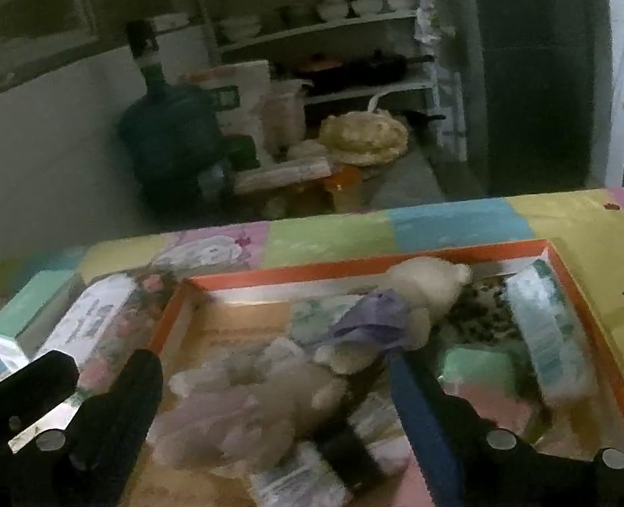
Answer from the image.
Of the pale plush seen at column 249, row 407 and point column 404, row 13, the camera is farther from point column 404, row 13.
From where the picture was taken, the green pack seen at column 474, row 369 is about 19.3 centimeters away.
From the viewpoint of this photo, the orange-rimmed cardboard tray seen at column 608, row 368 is 18.9 centimeters away.
